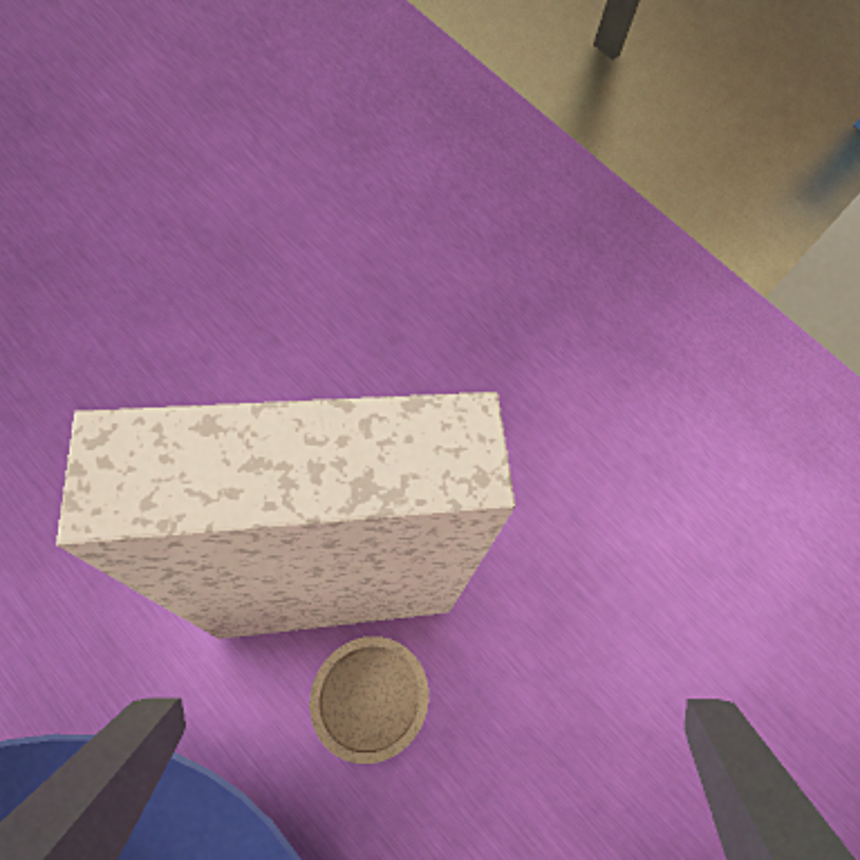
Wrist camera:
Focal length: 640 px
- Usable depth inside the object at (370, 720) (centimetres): 1.0 centimetres
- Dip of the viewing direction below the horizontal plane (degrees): 65°
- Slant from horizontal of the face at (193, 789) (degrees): 58°
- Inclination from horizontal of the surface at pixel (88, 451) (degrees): 0°
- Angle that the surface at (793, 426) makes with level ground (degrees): 0°
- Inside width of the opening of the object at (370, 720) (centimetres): 4.5 centimetres
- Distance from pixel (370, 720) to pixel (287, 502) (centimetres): 17.8 centimetres
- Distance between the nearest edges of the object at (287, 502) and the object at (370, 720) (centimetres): 0.9 centimetres
